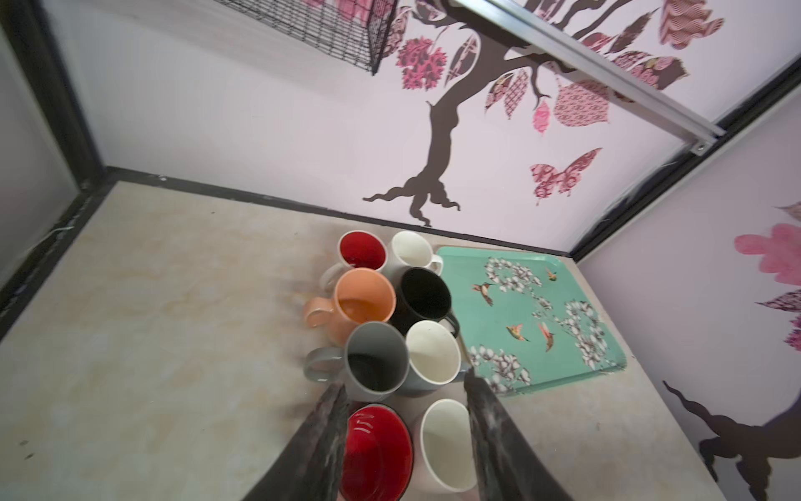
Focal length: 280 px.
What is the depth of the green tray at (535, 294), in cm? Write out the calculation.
Actual size ~ 32.3 cm
Opposite edges: (517, 251), (550, 386)
Size in pixels = sqrt((550 - 517)**2 + (386 - 251)**2) = 139 px
Depth = focal length * actual size / size in pixels = 280 * 32.3 / 139 = 65.1 cm
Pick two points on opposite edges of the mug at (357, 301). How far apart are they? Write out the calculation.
Actual size ~ 10.7 cm
Opposite edges: (326, 327), (387, 279)
Size in pixels = sqrt((387 - 326)**2 + (327 - 279)**2) = 78 px
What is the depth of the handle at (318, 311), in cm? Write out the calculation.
Actual size ~ 4.0 cm
Opposite edges: (302, 315), (333, 308)
Size in pixels = sqrt((333 - 302)**2 + (315 - 308)**2) = 32 px
Depth = focal length * actual size / size in pixels = 280 * 4.0 / 32 = 35.0 cm
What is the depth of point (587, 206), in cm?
82.8
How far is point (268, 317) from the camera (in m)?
0.418
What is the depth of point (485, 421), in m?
0.080
